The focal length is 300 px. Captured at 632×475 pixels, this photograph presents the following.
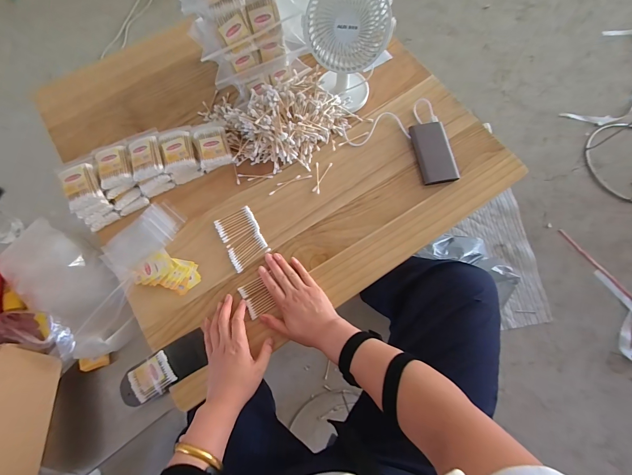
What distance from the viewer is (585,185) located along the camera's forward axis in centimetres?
112.4

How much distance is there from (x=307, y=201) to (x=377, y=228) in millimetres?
146

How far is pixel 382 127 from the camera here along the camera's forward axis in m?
0.626

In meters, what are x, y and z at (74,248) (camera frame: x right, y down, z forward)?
(-0.446, 0.021, 0.549)

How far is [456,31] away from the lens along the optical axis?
135.2 centimetres

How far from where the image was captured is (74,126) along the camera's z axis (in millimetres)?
639

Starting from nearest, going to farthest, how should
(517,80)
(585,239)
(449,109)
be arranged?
(449,109), (585,239), (517,80)

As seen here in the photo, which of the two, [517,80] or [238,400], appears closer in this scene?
[238,400]

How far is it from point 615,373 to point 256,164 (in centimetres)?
118.5

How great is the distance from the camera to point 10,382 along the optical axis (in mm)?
472

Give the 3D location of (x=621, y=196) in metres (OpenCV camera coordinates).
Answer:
(1.138, -0.153, 1.111)

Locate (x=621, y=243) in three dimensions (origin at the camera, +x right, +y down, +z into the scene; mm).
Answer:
(1091, 22, 1063)

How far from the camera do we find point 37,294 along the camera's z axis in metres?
0.532

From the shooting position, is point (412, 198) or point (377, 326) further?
point (377, 326)

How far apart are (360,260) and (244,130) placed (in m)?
0.332

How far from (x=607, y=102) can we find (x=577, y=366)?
1.132 m

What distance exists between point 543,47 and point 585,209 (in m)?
0.808

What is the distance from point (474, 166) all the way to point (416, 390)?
1.517 feet

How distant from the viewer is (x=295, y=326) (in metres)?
0.484

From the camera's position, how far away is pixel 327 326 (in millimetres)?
460

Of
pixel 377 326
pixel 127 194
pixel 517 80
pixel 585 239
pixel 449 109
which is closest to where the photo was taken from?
pixel 127 194

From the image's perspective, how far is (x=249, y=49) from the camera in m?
0.503

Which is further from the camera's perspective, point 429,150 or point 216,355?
point 429,150
